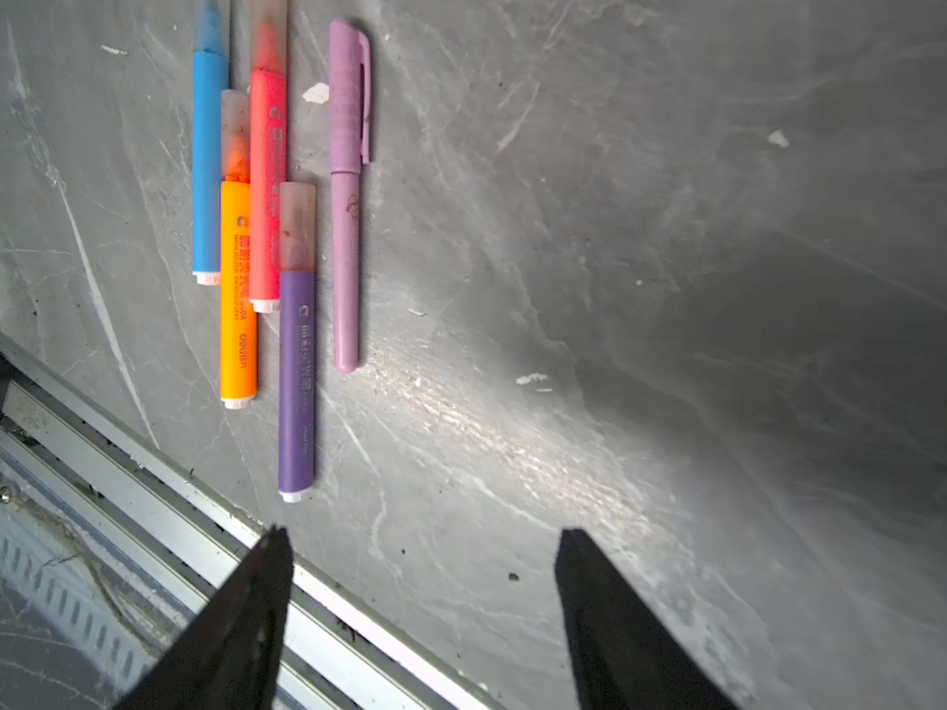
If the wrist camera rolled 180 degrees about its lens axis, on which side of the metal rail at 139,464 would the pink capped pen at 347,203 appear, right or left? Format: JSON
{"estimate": "left"}
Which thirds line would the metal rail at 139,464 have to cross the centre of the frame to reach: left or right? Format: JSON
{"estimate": "right"}
